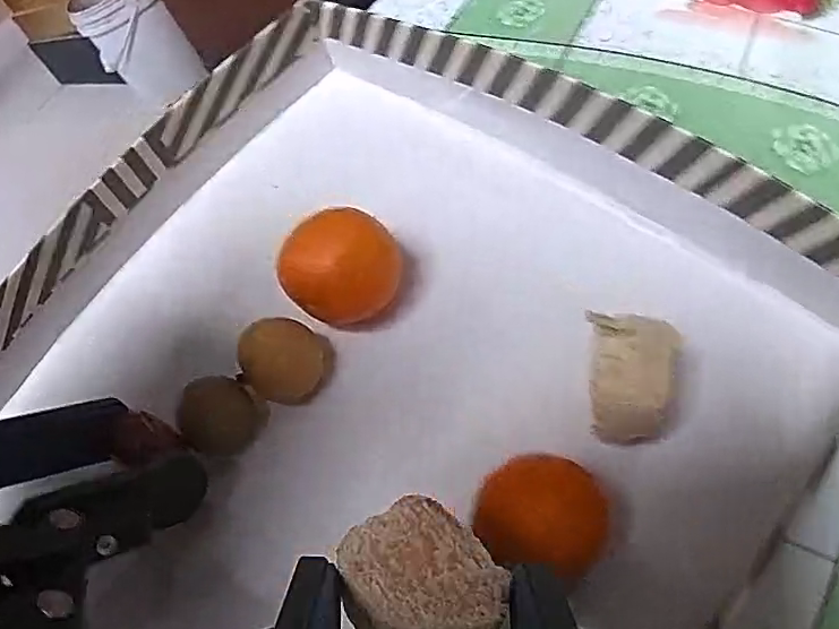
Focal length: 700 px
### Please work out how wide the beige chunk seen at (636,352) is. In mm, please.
19

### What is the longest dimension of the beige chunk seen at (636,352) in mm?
29

